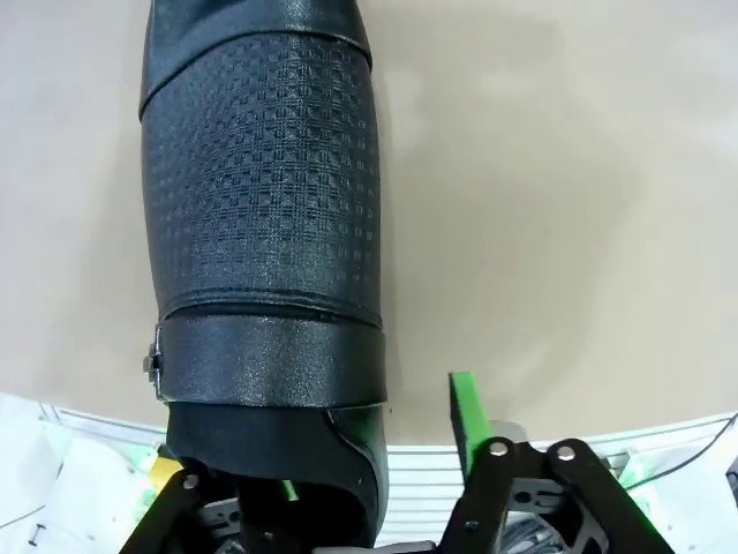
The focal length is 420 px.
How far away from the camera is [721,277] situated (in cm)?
16.6

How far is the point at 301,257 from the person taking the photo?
0.340 ft

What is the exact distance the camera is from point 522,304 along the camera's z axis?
17.9cm

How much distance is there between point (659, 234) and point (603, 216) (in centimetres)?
3.3

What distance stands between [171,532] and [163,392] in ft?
0.120

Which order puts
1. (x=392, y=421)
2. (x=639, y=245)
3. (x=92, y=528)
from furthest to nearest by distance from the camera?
(x=92, y=528) → (x=392, y=421) → (x=639, y=245)

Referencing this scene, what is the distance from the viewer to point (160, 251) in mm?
113

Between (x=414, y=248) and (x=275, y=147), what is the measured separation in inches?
3.18

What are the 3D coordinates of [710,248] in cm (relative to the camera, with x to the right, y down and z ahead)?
(16.9, -1.8, 15.9)

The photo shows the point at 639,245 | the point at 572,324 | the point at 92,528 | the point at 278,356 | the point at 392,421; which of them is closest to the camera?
the point at 278,356

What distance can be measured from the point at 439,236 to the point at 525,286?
0.046 metres

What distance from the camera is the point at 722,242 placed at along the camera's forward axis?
6.19 inches

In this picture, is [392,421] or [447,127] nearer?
[447,127]

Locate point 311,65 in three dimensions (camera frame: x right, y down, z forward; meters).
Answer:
(-0.017, -0.061, 0.106)

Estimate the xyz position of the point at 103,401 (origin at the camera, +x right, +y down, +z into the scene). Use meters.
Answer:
(-0.180, 0.078, 0.231)

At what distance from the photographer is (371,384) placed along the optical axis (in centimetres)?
10.6

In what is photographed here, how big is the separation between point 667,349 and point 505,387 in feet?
0.318

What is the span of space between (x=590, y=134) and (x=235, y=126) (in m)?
0.129

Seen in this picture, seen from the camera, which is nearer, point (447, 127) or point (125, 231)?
point (447, 127)

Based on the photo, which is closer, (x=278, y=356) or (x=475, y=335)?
(x=278, y=356)

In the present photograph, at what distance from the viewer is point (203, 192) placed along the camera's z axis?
105 millimetres

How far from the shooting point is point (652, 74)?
12.6 centimetres

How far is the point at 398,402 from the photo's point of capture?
0.211 metres
